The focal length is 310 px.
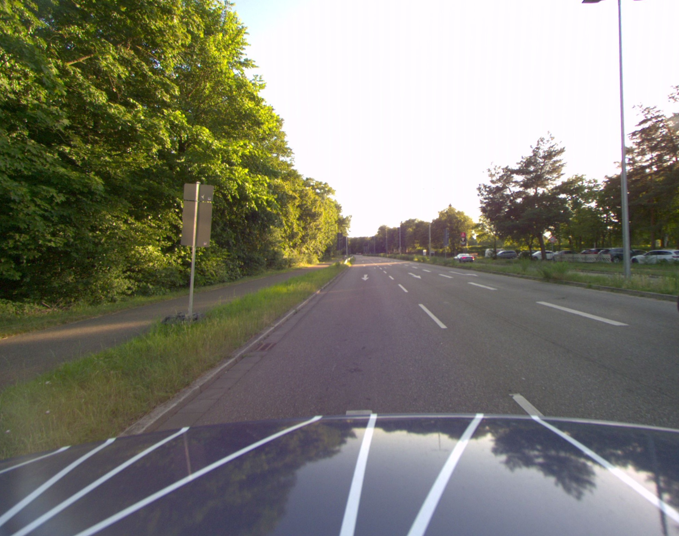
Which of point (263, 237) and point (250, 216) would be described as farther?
point (263, 237)

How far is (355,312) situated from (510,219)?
1523 inches

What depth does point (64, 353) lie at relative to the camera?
5.88 metres

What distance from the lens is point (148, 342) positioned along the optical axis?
5.52m

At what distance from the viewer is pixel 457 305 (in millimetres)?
9155

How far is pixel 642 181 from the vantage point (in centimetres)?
3543

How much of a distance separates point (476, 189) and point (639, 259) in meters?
17.8

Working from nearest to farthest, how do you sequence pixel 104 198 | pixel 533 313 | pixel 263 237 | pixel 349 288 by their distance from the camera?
pixel 533 313 < pixel 104 198 < pixel 349 288 < pixel 263 237

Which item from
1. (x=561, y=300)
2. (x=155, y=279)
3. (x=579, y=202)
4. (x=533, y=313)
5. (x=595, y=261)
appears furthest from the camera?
(x=579, y=202)

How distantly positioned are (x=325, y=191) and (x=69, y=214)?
56.6 meters

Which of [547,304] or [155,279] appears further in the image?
[155,279]

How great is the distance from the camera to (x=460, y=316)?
7690mm

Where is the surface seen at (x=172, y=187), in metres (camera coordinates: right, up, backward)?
(-5.78, 2.87, -11.74)

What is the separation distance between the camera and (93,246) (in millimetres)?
10121

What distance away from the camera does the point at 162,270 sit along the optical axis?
1256cm

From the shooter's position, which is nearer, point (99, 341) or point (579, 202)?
point (99, 341)

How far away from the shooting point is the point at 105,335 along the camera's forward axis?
7063 millimetres

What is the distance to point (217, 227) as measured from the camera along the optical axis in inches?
724

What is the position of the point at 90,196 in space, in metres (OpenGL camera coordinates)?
(-6.52, 1.93, -9.11)

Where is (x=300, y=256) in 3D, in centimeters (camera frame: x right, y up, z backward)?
(-429, 143, -3792)

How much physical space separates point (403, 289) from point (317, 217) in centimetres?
2501

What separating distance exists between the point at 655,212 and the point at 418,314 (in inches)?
2095

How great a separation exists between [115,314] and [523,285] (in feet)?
47.4
